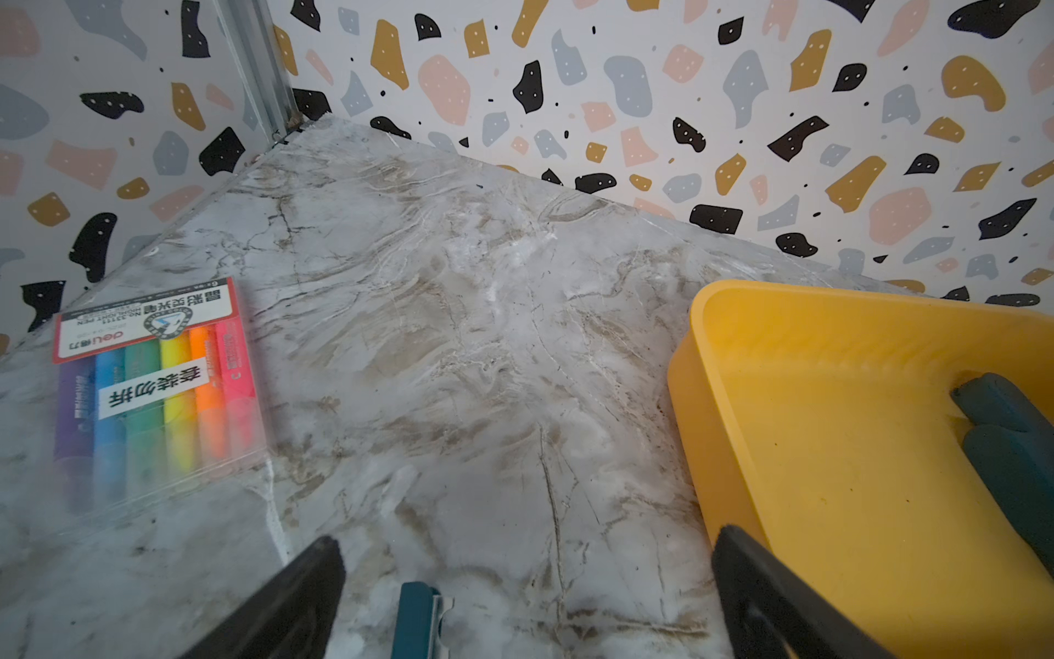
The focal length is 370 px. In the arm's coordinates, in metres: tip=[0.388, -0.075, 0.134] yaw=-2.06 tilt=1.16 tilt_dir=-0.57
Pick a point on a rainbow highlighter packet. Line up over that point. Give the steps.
Rainbow highlighter packet: at (159, 422)
Going straight down, the gripper lands at: (480, 607)
Error right in the image ≈ -0.181 m
Error up in the image ≈ 0.075 m
Image right, in the arm's axes = (cos(yaw), sin(yaw)) = (cos(-2.06), sin(-2.06)) = (-0.470, -0.883)
Image up, in the arm's axes = (-sin(yaw), cos(yaw)) = (0.883, -0.470)
Move = error right · image right + error up · image up = -0.181 · (-0.470, -0.883) + 0.075 · (0.883, -0.470) = (0.151, 0.125) m
Goal = tip + move = (0.388, -0.075) + (0.151, 0.125) = (0.539, 0.050) m
Distance to move = √(0.151² + 0.125²) = 0.196 m
Already lined up (within 0.02 m)? 0.196 ≥ 0.02, so no
